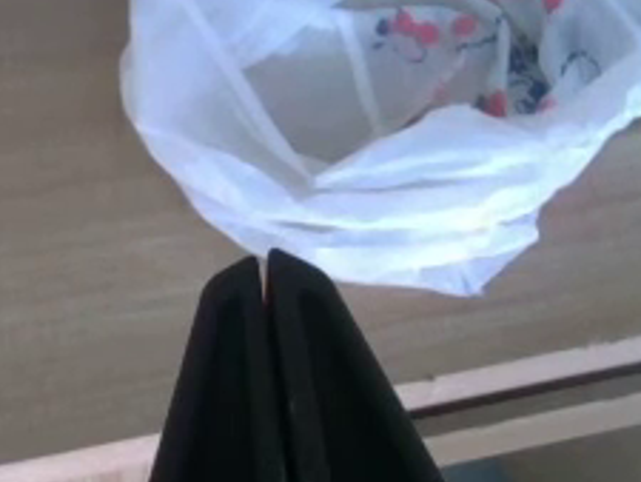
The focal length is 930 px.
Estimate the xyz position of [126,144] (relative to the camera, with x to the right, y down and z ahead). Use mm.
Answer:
(-115, -56, 543)

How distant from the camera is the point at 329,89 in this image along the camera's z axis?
1.940 feet

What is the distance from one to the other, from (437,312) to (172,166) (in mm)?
158

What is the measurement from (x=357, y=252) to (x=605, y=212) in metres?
0.171

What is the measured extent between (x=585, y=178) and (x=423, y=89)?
109 mm

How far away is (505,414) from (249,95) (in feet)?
0.752

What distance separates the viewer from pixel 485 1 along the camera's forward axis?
612mm

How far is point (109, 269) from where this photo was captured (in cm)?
48.4

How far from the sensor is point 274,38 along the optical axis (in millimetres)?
601

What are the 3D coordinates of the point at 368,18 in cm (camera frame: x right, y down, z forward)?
(2.7, -14.0, 61.9)

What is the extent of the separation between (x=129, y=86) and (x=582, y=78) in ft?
0.811

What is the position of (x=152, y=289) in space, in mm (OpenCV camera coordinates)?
(-89, 26, 481)

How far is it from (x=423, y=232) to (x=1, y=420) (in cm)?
23.1

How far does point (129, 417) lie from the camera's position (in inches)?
16.98

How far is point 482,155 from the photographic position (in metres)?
0.489

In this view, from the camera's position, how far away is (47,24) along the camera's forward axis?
0.600 m

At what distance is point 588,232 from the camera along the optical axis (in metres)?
0.560

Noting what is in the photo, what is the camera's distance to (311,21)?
61.0cm
